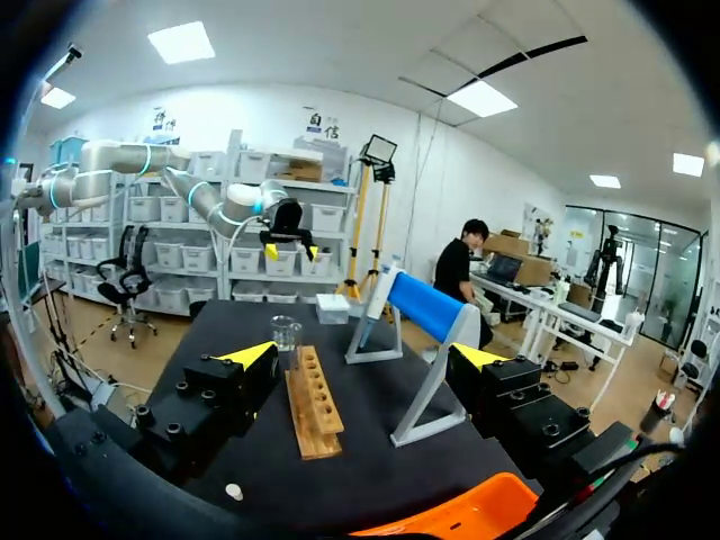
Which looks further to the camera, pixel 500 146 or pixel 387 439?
pixel 500 146

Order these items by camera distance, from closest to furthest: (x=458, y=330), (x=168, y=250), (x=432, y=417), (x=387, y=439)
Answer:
1. (x=458, y=330)
2. (x=387, y=439)
3. (x=432, y=417)
4. (x=168, y=250)

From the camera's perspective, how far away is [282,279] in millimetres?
2013

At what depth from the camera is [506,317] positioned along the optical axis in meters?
2.81

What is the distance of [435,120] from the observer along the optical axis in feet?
8.78

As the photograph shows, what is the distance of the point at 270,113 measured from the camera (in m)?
2.07

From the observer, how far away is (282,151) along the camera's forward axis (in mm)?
1830

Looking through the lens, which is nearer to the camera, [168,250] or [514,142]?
[168,250]

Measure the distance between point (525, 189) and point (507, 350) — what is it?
3.06 metres

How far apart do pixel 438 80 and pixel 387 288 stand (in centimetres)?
235.6

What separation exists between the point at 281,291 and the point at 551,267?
12.258 ft

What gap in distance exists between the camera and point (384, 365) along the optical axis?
59.1 centimetres

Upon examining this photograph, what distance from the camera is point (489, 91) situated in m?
1.66

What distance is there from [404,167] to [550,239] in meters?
3.95

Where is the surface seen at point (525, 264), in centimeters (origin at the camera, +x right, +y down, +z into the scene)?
(214.1, 2.6, 263.0)

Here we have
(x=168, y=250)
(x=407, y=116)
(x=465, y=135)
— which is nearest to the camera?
(x=168, y=250)

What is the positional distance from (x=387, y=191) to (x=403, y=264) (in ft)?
3.33

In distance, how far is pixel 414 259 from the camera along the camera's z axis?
9.677ft

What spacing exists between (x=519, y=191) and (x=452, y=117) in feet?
6.42

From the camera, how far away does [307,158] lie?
6.399ft

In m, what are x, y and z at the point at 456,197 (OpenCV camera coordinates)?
(1.254, -0.898, 3.003)

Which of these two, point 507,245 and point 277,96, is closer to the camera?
point 277,96

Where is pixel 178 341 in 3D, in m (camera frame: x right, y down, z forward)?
(-1.599, 0.674, 1.490)
